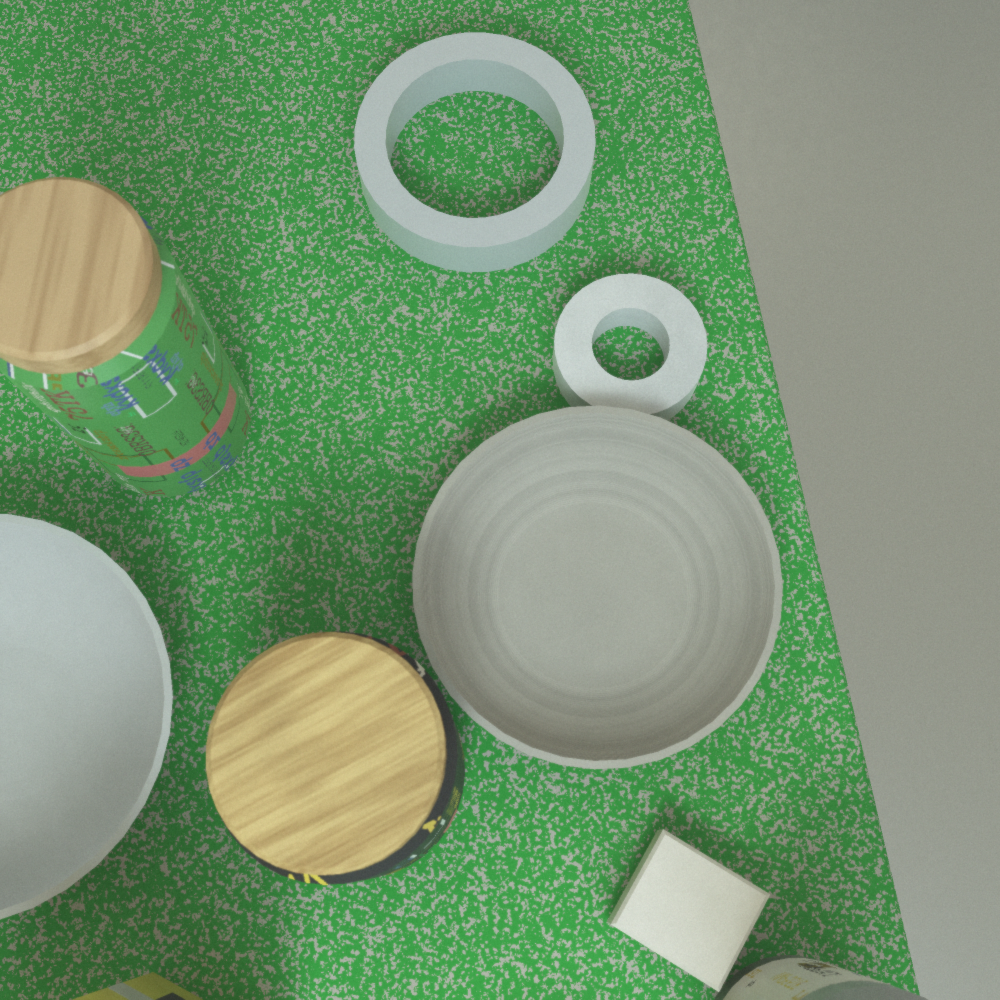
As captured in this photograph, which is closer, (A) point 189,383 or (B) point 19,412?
(A) point 189,383

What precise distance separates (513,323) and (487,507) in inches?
3.41

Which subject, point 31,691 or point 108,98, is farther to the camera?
point 108,98

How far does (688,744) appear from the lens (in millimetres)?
473

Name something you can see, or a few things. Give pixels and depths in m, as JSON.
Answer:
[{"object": "jar", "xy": [334, 759], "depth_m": 0.394}]

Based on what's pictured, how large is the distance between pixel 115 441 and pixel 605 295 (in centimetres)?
20.6

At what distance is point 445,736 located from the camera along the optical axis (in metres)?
0.41

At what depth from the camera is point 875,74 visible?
1334 mm

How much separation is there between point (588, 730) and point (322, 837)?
0.14 meters

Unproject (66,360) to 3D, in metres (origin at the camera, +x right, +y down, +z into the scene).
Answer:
(-0.131, -0.042, 0.387)

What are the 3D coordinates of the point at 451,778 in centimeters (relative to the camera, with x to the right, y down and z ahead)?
(-1.6, 8.9, 41.1)

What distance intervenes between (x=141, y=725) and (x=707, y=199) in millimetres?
324

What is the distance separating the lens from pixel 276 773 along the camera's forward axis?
0.39 metres

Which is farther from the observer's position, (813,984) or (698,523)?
(698,523)

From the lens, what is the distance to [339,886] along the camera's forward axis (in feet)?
1.60

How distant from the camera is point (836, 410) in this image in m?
1.24

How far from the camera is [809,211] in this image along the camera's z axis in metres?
1.29

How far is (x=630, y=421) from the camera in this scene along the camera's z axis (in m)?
0.51
